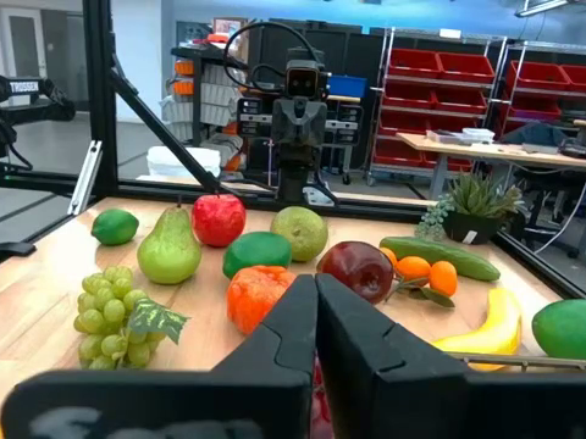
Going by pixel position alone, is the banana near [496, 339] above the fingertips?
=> No.
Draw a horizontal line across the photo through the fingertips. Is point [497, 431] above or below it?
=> In the photo, point [497, 431] is below the fingertips.
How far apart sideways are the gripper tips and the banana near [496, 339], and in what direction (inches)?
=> Lining my fingers up with the banana near [496, 339] takes a sideways move of 7.6 in right.
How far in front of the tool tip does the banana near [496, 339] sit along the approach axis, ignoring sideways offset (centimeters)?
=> The gripper's remaining advance to be level with the banana near [496, 339] is 20.1 cm.
